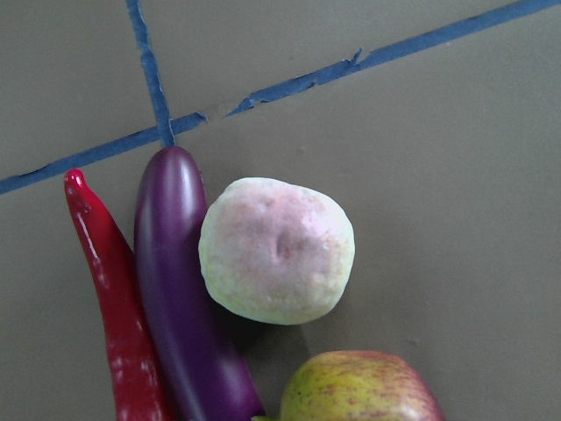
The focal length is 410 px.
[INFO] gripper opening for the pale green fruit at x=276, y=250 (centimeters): 7
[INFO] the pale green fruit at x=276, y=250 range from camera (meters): 0.18
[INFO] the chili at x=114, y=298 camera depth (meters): 0.23
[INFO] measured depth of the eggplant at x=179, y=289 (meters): 0.21
